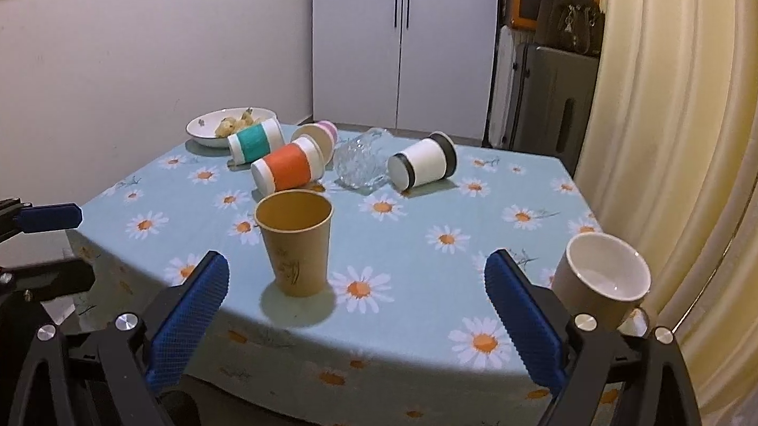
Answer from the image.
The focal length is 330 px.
What's the actual width across the black-banded white cup located at (430, 159)? 62 mm.
Need the closer of the tan mug located at (601, 279) and the black-banded white cup located at (430, 159) to the camera. The tan mug.
Compute the real length of the black-banded white cup located at (430, 159). 109 mm.
What would you say the width of the brown paper cup located at (294, 219) is? 56 mm.
Can you see whether the teal-banded cup located at (253, 142) or the brown paper cup located at (294, 219) is farther from the camera? The teal-banded cup.
